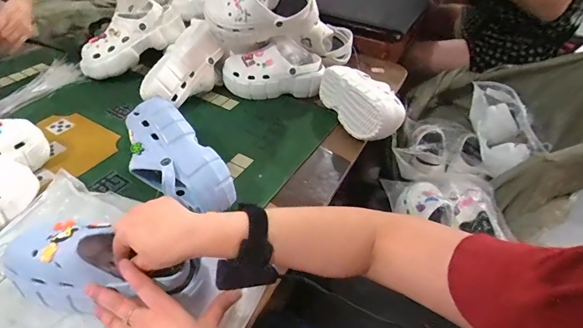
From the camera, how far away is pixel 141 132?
609mm

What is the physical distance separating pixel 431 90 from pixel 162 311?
3.922ft

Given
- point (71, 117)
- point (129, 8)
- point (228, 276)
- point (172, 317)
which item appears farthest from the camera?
point (129, 8)

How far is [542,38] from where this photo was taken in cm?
127.8

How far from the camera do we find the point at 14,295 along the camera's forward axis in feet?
1.542

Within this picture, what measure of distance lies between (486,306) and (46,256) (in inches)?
18.40

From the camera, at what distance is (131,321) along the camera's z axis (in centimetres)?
36.6

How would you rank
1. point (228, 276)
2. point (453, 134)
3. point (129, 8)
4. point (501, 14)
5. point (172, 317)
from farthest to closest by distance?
1. point (501, 14)
2. point (453, 134)
3. point (129, 8)
4. point (228, 276)
5. point (172, 317)

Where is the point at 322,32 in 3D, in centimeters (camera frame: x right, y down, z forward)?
(7.9, -33.6, 90.0)

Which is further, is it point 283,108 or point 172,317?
point 283,108

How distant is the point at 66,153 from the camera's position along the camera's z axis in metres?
0.715

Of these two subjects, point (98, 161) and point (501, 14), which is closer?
point (98, 161)

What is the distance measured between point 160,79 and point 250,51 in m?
0.254

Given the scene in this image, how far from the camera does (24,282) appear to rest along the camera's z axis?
0.441m

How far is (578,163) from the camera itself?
0.735 m

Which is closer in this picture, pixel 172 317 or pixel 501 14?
pixel 172 317

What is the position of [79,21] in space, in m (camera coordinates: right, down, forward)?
(-0.805, -0.542, 1.336)

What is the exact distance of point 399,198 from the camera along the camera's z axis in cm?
95.2

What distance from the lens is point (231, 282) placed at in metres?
0.416

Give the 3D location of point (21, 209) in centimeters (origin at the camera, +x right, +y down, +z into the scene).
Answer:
(-43.4, 7.4, 56.6)

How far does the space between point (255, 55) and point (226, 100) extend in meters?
0.136

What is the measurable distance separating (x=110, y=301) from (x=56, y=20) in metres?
1.362

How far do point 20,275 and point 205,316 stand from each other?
24.7cm
